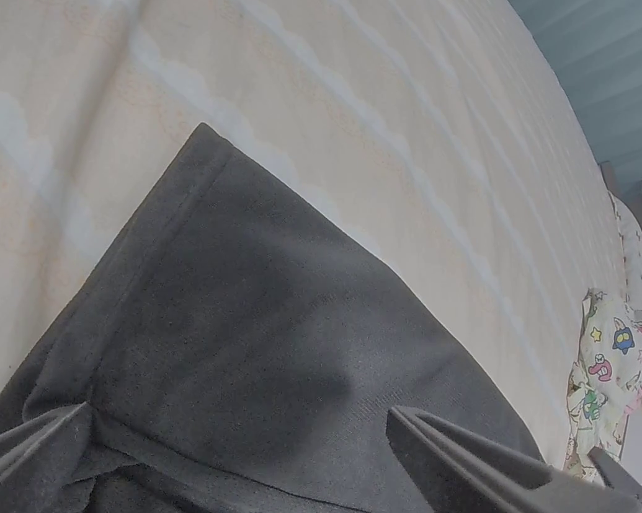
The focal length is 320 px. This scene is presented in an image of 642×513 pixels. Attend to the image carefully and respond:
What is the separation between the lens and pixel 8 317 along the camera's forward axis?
6.8 centimetres

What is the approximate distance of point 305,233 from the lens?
0.442 feet

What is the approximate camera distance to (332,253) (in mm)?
142

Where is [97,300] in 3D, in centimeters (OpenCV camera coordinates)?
(-6.9, 1.4, 8.4)

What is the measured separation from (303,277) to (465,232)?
158 millimetres

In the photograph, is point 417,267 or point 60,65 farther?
point 417,267

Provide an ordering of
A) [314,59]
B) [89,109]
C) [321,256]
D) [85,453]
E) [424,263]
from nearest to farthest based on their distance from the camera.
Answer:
[85,453]
[89,109]
[321,256]
[314,59]
[424,263]

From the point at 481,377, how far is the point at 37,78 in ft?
0.962

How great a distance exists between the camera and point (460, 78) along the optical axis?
0.976 feet

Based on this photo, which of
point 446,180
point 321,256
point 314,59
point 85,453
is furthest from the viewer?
point 446,180

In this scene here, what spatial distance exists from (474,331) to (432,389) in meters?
0.073

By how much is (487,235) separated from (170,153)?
0.247 metres

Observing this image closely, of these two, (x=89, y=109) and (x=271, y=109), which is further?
(x=271, y=109)

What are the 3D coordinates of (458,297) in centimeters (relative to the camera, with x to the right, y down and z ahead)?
(9.4, 2.7, 21.8)

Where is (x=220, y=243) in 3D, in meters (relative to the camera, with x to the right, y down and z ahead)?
(-0.036, -0.005, 0.112)

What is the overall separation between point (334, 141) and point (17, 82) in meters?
0.149

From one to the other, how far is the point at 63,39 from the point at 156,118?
0.055 m

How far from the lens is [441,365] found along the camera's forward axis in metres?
0.184

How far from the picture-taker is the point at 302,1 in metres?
0.178

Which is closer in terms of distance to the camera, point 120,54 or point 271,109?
point 120,54

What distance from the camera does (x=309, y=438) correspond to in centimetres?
12.1

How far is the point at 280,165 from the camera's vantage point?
0.144m

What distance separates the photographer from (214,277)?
0.109m
